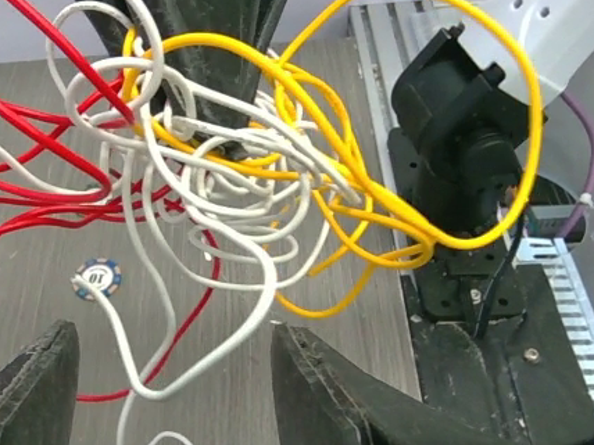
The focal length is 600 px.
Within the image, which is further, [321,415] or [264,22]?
[264,22]

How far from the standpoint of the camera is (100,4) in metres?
0.140

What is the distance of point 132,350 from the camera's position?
0.432 meters

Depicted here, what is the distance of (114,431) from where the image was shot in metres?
0.391

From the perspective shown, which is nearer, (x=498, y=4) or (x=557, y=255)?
(x=498, y=4)

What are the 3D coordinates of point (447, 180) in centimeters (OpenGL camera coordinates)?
(10.0, 2.8, -43.7)

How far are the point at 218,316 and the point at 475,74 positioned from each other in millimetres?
240

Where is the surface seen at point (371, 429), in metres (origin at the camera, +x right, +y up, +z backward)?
(0.010, -0.028, -0.083)

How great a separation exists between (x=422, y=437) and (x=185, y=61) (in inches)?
3.71

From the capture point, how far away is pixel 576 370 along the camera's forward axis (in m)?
0.431

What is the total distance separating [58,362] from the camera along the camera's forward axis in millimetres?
116

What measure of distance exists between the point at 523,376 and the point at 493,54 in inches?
8.30

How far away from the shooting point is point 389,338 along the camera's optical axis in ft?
1.462

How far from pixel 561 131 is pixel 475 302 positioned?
21.8 centimetres

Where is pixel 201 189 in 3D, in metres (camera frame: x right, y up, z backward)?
(-0.022, 0.008, -0.138)

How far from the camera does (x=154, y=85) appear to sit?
0.425 ft

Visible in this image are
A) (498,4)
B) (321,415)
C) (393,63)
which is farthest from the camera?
(393,63)

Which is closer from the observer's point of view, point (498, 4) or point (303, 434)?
point (303, 434)

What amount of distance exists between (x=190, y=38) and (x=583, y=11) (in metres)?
0.303

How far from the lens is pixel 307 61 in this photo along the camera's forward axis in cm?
65.6

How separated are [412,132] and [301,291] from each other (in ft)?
0.465

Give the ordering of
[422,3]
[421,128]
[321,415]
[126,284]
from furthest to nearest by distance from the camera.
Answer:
[422,3] → [126,284] → [421,128] → [321,415]

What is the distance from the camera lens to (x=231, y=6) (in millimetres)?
150
